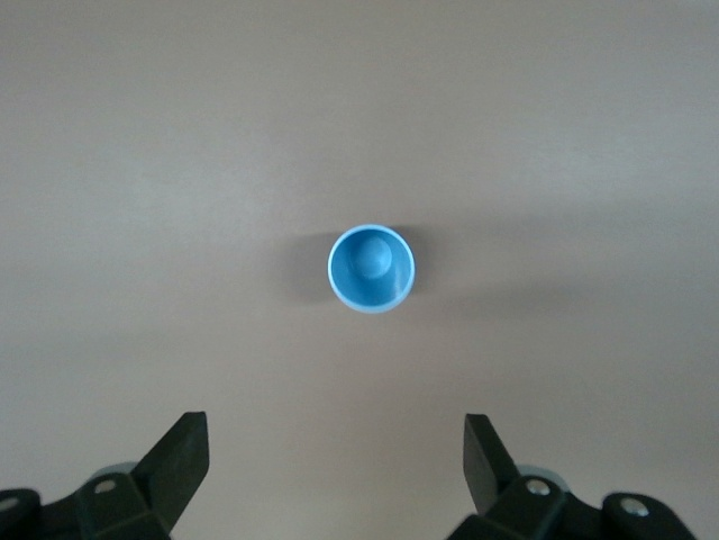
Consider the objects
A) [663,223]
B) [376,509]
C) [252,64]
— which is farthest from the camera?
[376,509]

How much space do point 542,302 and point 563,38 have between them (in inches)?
11.45

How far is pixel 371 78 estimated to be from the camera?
0.471m

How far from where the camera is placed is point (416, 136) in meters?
0.481

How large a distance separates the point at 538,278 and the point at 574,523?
1.438 feet

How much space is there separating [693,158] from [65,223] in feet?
2.345

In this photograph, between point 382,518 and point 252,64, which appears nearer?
point 252,64

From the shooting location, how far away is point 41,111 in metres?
0.471

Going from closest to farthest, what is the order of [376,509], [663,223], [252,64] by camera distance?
[252,64] → [663,223] → [376,509]

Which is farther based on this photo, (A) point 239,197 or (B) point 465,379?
(B) point 465,379

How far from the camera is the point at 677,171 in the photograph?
0.490m

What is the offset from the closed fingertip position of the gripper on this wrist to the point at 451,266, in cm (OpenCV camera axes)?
(11.2, -7.2, 33.8)

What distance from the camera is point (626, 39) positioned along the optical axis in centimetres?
47.0

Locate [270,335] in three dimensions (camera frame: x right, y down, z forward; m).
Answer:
(-0.109, 0.071, 0.510)

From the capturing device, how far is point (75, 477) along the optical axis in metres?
0.532

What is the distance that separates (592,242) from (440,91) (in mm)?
244

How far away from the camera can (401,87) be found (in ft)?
1.553

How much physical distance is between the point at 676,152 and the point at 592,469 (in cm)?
39.1

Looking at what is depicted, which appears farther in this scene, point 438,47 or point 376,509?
point 376,509

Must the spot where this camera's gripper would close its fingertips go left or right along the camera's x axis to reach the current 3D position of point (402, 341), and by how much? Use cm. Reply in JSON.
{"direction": "right", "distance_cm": 5.7}

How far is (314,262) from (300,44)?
23.6 cm

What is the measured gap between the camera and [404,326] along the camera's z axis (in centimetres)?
51.1

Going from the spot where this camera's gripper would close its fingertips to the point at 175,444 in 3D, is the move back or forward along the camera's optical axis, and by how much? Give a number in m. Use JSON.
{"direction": "back", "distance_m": 0.036}

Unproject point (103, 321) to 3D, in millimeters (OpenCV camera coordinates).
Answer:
(-303, 54, 505)

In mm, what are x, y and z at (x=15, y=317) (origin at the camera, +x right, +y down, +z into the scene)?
(-406, 50, 503)

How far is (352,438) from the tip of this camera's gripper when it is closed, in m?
0.390

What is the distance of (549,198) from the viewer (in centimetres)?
49.3
